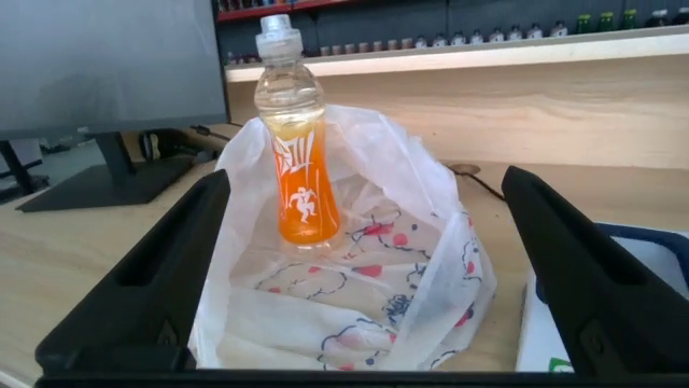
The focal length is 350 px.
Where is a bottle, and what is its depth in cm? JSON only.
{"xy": [293, 146], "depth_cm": 33.9}
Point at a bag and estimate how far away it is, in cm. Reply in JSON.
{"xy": [355, 291], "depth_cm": 33.4}
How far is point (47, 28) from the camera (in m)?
0.563
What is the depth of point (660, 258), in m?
0.239
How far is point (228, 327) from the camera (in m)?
0.282
